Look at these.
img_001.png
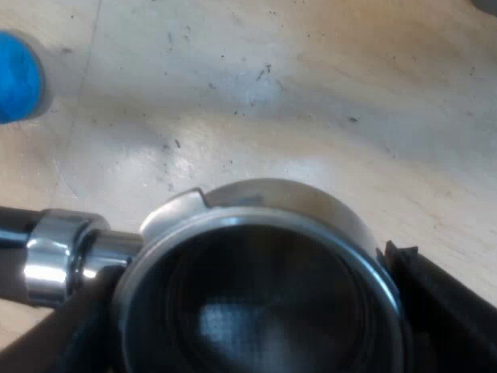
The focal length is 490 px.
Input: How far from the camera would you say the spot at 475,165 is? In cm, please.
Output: 25.8 cm
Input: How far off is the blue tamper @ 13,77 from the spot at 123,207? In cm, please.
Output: 9.0 cm
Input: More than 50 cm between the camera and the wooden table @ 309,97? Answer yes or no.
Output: No
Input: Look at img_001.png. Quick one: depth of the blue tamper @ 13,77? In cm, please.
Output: 25.8 cm
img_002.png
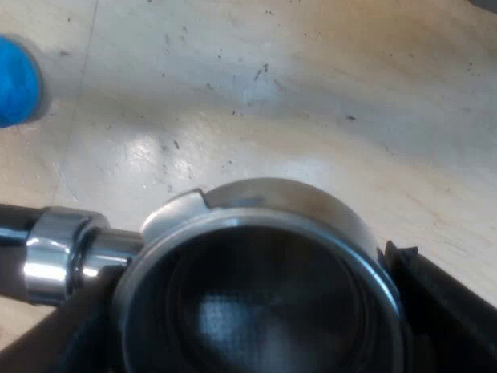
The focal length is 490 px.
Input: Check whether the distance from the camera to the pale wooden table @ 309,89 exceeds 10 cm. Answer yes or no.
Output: Yes
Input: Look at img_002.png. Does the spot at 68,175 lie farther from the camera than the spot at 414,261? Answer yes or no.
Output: Yes
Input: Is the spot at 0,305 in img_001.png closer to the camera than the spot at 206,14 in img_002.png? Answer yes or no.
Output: No
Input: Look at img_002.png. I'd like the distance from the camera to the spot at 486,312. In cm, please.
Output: 8.1 cm
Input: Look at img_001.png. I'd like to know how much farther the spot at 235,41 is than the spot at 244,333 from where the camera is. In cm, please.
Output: 13.2 cm
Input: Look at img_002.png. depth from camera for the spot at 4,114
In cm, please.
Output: 26.2 cm
